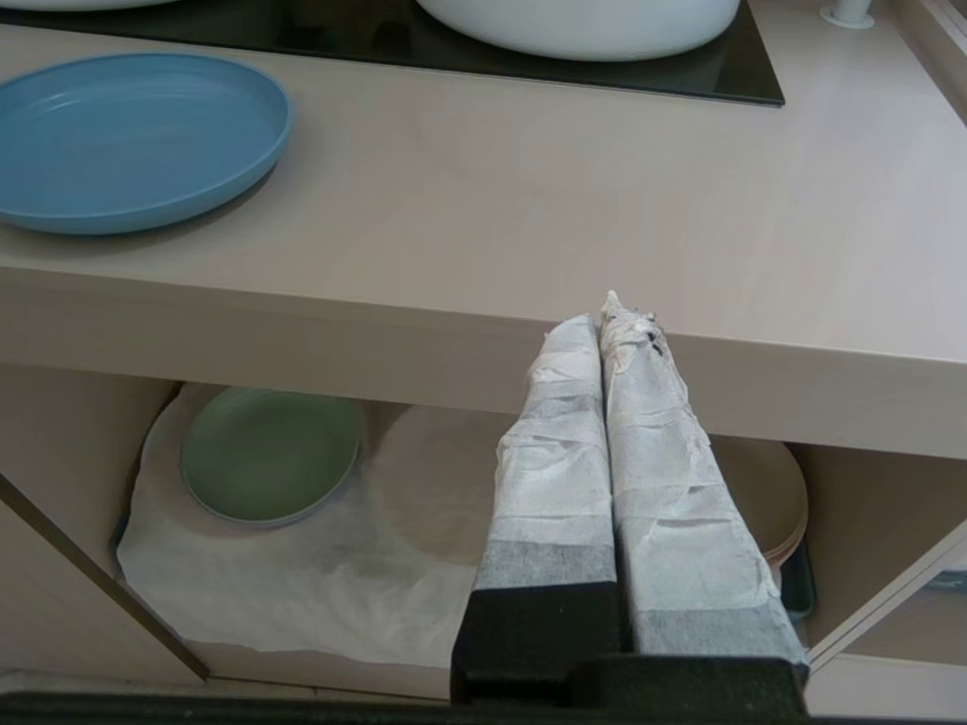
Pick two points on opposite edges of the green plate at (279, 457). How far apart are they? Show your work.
Actual span ≈ 19.9 cm
Endpoints: (181, 448), (354, 465)
Span in pixels = √((354 - 181)² + (465 - 448)²) = 174 px
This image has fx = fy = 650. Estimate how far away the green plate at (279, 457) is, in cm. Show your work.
Distance from the camera = focal length · actual span / span in pixels = 650 · 19.9 / 174 = 74.3 cm
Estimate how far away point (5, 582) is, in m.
0.687
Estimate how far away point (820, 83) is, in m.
0.540
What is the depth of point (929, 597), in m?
0.772
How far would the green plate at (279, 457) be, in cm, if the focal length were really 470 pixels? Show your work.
Distance from the camera = focal length · actual span / span in pixels = 470 · 19.9 / 174 = 53.8 cm
